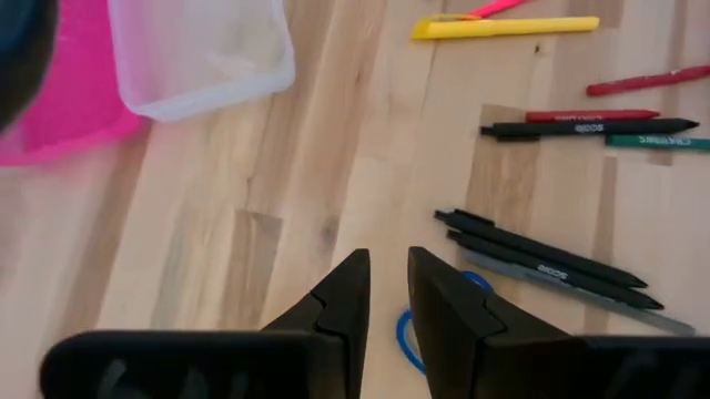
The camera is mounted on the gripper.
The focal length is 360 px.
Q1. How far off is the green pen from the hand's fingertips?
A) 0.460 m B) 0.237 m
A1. B) 0.237 m

